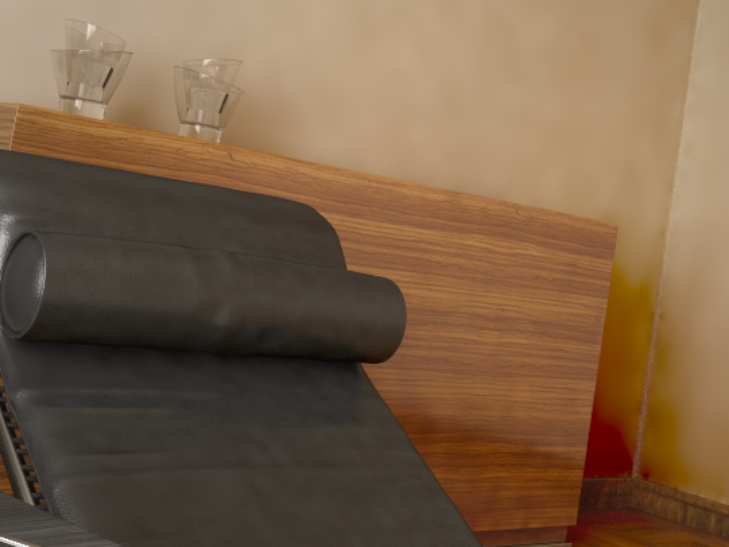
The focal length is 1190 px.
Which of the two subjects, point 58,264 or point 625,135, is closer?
point 58,264

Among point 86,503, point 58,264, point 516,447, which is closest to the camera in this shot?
point 86,503

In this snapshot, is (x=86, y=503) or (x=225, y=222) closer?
(x=86, y=503)

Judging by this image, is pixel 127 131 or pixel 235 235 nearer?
pixel 235 235

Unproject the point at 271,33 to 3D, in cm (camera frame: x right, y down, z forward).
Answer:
(-23, -60, 298)

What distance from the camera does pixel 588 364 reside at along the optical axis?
3187mm

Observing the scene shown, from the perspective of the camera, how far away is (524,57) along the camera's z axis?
352 centimetres

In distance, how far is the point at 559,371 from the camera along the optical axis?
10.2 ft

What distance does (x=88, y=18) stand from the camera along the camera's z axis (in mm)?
2688

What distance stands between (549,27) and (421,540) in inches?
92.5

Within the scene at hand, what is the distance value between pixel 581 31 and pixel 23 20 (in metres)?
1.78

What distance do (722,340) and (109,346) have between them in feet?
8.85

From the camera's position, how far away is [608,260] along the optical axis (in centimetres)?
319

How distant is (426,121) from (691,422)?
1.41m

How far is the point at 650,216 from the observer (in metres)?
3.97

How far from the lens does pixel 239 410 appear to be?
63.2 inches

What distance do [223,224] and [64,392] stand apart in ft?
1.29

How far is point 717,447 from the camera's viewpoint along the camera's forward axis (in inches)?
150

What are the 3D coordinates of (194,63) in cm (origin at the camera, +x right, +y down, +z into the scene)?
(-36, -44, 252)

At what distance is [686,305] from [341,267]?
2.35 m

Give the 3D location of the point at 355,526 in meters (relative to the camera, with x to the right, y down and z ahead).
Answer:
(-0.01, 0.31, 1.52)

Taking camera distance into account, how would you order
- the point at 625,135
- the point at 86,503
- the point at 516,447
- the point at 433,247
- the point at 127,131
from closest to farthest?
the point at 86,503 → the point at 127,131 → the point at 433,247 → the point at 516,447 → the point at 625,135

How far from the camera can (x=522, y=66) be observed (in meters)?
3.52
